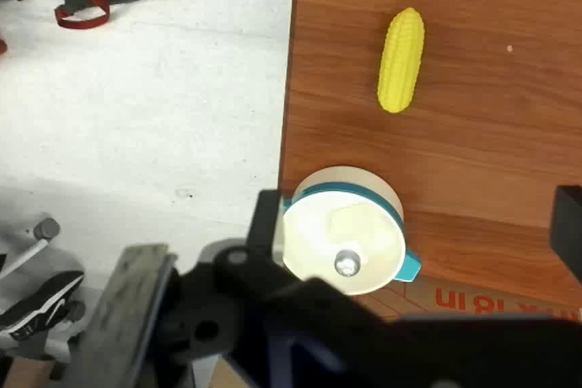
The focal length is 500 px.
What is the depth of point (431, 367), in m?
0.075
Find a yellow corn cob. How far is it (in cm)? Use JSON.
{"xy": [404, 38], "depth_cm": 39.4}
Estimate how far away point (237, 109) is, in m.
1.359
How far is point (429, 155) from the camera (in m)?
0.491
